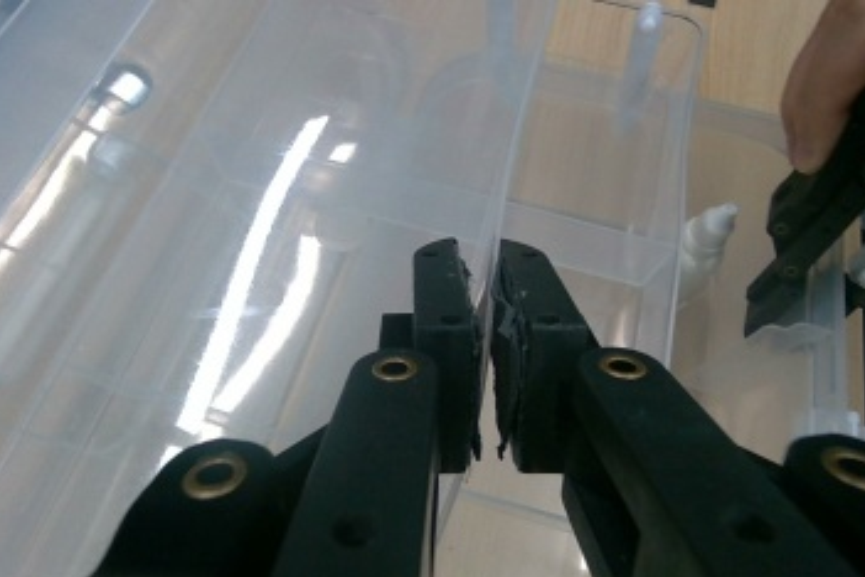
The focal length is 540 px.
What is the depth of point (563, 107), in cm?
37.6
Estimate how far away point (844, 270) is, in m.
0.210
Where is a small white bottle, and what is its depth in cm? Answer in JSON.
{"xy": [710, 228], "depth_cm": 24.9}
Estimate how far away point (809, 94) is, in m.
0.175
